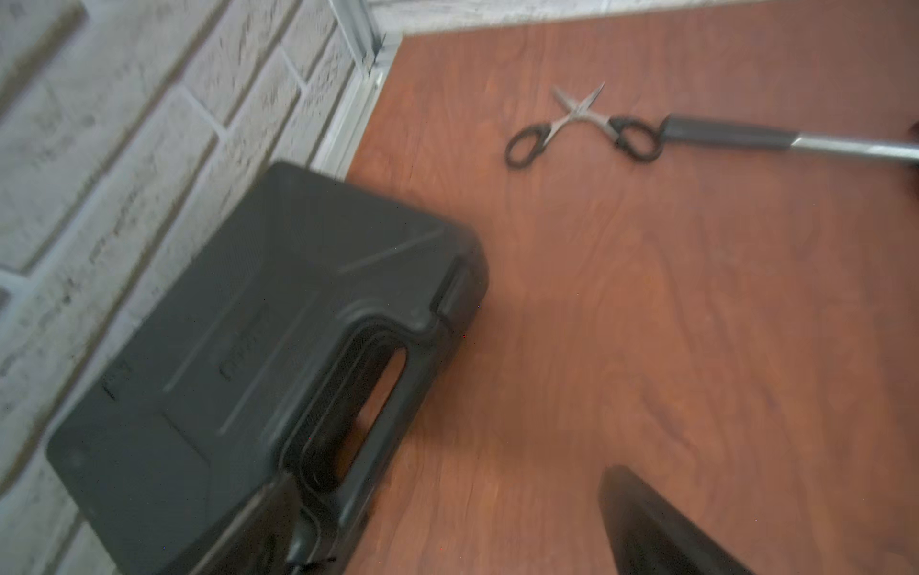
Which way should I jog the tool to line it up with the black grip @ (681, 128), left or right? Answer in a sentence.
In the photo, the black grip @ (681, 128) is found to the right of the gripper.
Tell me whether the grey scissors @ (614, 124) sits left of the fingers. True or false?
False
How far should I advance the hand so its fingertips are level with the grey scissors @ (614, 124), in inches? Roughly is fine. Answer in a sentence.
Only counting the approach direction, the grey scissors @ (614, 124) is forward of the fingertip plane by 9 in.
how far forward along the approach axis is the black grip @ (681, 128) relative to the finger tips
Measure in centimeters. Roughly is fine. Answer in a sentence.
Only counting the approach direction, the black grip @ (681, 128) is forward of the fingertip plane by 21 cm.
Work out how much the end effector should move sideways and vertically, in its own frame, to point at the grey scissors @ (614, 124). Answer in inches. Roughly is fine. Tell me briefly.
Shift 5 in right and 3 in up.
